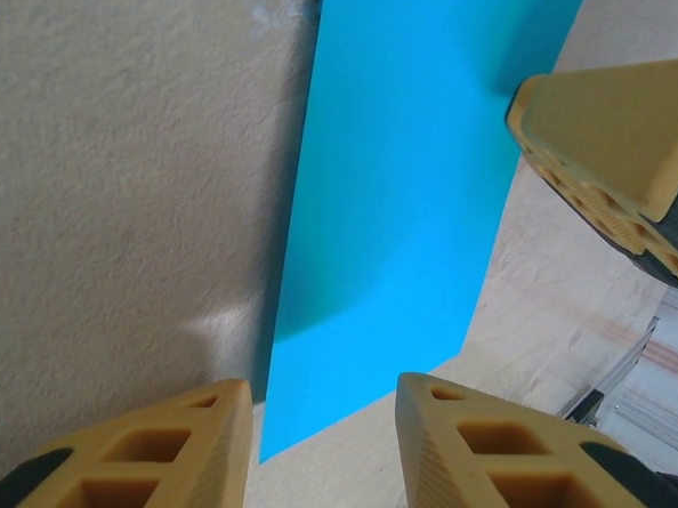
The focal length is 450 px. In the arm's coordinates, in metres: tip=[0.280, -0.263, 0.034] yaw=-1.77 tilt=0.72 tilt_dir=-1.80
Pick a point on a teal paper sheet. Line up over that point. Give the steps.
Teal paper sheet: pixel (428, 42)
Going straight down, the gripper lands at: (273, 352)
Gap right in the picture: about 0.043 m
Gap up in the picture: about 0.066 m
Picture right, in the arm's axes = (cos(yaw), sin(yaw)) = (cos(-1.77), sin(-1.77)) = (-0.198, -0.980)
Picture up, in the arm's axes = (-sin(yaw), cos(yaw)) = (0.980, -0.198)
Move = gap right * picture right + gap up * picture up = 0.043 * (-0.198, -0.980) + 0.066 * (0.980, -0.198) = (0.056, -0.055) m
New position = tip + move = (0.280, -0.263) + (0.056, -0.055) = (0.336, -0.318) m
Length of the move = sqrt(0.056^2 + (-0.055)^2) = 0.078 m
Lined up before the move (within 0.02 m)? 0.078 >= 0.02, so no
